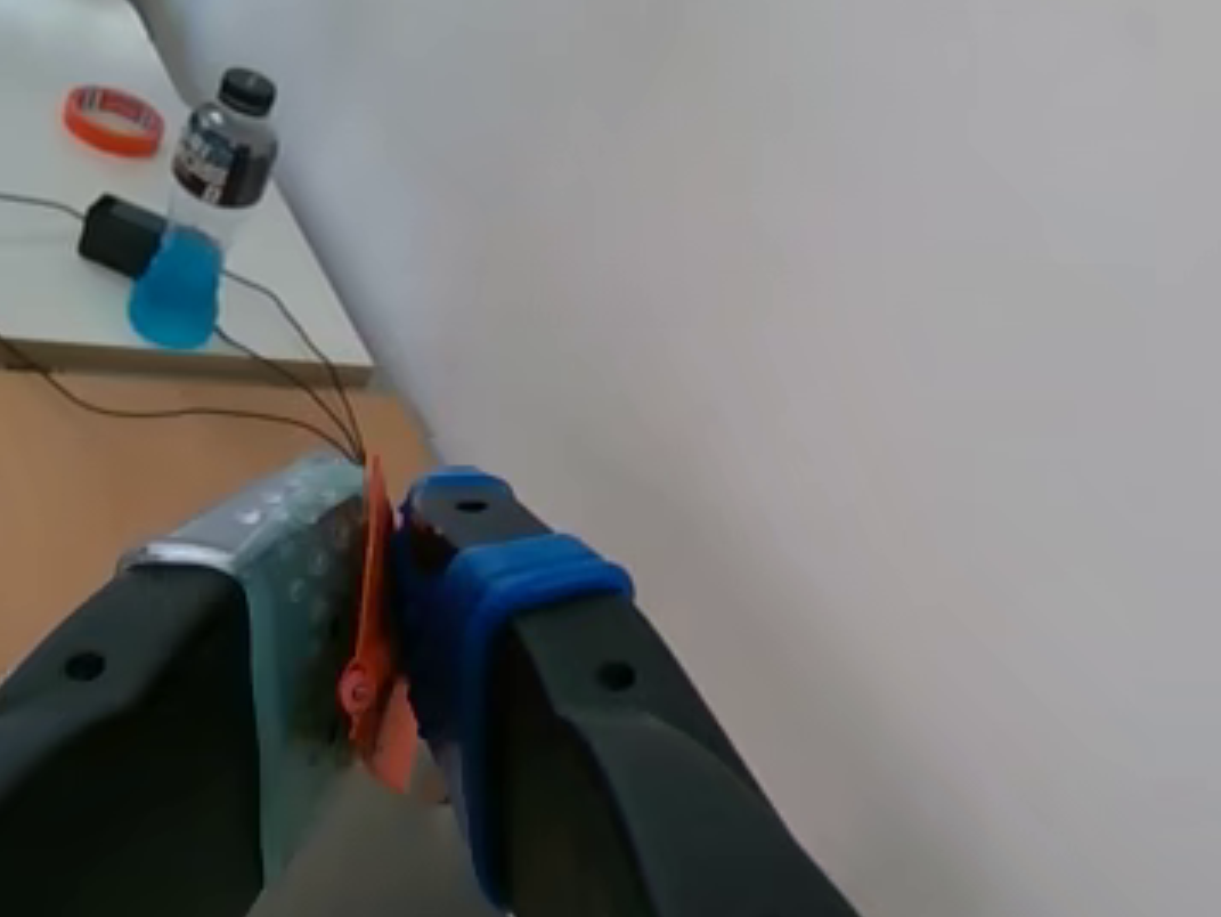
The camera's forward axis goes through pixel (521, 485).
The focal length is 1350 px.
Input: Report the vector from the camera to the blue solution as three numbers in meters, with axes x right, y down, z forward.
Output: (-0.266, -0.146, 1.034)
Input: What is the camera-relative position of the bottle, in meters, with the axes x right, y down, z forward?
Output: (-0.206, -0.238, 0.947)
